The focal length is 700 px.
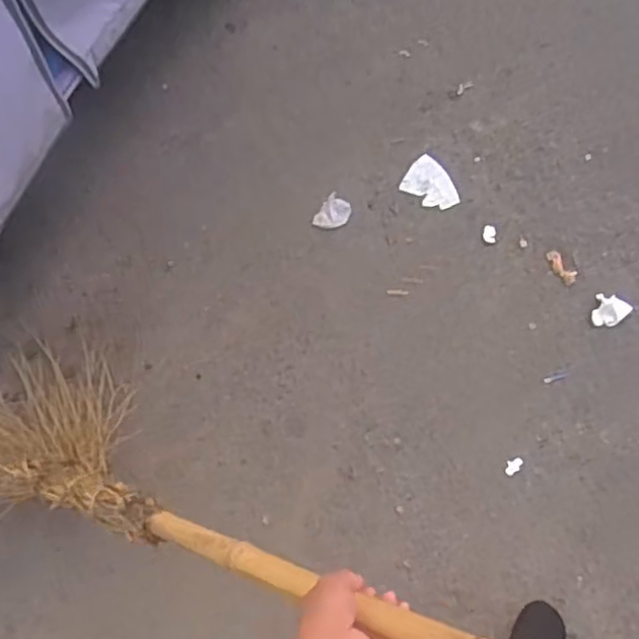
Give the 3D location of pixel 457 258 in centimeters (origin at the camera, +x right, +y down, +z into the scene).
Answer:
(28.8, -12.6, 144.9)

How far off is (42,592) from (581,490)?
0.985 metres

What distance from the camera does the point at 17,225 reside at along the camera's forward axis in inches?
58.13

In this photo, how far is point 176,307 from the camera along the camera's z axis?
1.414 m

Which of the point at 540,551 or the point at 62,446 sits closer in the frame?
the point at 62,446

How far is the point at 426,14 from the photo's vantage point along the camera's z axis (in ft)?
5.606

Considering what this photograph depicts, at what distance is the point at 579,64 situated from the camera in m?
1.656

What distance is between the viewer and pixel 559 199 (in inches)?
59.55

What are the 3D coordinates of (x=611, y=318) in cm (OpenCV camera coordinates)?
(58.8, 0.0, 139.0)

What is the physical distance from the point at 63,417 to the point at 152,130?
2.336ft

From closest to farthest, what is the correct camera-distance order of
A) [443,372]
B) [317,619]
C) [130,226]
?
1. [317,619]
2. [443,372]
3. [130,226]

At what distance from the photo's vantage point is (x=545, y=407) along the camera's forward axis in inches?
52.03

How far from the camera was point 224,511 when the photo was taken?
1238 mm

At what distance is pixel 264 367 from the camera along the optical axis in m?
1.374

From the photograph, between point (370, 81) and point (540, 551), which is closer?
point (540, 551)

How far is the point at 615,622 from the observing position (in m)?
1.163

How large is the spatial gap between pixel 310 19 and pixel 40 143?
0.800 metres

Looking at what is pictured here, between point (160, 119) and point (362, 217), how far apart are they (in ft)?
1.696

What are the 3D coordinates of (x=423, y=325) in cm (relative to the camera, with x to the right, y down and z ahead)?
(20.9, 1.3, 139.6)

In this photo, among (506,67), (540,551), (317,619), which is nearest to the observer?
(317,619)

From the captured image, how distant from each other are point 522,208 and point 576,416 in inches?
18.41

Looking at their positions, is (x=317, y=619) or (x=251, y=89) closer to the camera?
(x=317, y=619)

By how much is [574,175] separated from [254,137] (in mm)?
714
